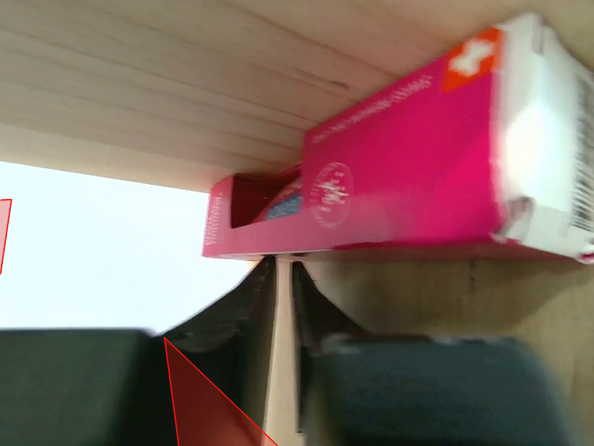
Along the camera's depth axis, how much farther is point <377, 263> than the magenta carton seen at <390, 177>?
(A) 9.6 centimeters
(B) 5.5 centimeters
B
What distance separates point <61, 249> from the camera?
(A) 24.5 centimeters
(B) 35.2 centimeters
B
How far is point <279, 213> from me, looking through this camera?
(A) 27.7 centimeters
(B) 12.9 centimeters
B
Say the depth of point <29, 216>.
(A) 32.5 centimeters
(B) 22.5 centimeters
A
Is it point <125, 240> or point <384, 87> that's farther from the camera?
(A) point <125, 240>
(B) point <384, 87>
A
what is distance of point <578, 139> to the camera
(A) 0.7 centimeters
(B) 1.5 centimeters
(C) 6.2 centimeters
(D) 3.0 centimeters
C
